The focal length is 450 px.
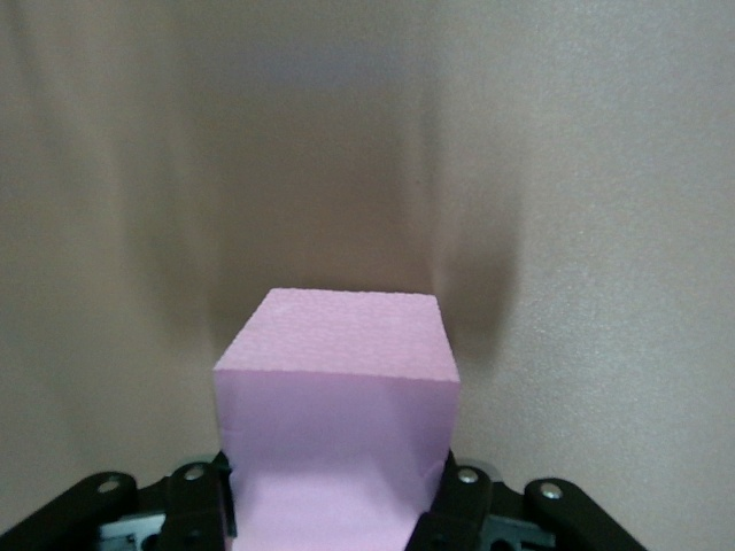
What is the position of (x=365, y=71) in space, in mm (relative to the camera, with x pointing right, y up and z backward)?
(-2, 68, -144)

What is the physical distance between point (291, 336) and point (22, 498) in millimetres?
214

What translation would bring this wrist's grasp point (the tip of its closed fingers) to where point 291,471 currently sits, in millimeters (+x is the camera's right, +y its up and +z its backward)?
(-10, 14, 52)

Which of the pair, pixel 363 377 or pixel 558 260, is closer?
pixel 363 377

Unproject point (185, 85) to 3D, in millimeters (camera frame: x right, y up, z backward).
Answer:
(-66, 69, -157)

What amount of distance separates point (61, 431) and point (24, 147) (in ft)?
0.426

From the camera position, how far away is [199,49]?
15.2 cm

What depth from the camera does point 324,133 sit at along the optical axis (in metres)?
0.152

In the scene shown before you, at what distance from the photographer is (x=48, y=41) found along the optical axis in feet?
0.531

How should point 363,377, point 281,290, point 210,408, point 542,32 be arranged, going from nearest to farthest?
point 363,377 → point 542,32 → point 281,290 → point 210,408

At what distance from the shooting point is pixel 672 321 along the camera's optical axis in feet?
0.478

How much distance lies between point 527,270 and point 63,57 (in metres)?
0.184

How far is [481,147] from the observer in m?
0.144

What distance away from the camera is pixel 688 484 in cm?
15.9

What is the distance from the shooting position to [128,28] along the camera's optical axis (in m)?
0.155

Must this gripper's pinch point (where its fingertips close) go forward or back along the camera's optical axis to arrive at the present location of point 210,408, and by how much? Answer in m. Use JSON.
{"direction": "forward", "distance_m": 0.026}

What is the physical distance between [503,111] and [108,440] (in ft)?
0.718

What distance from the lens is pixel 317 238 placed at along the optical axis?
0.531 feet

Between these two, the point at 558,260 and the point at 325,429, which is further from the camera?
the point at 558,260

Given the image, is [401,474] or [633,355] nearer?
[401,474]

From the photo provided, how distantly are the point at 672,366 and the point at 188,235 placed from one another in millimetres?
180

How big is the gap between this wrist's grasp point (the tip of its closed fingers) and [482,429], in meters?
0.053

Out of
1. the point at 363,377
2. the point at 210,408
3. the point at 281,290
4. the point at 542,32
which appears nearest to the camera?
the point at 363,377

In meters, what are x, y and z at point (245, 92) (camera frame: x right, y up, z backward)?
(-0.044, 0.065, -0.153)

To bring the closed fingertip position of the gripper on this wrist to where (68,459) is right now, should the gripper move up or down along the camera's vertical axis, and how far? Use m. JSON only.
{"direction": "down", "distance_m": 0.025}

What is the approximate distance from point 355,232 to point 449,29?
0.233 feet

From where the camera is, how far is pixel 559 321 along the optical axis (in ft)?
0.502
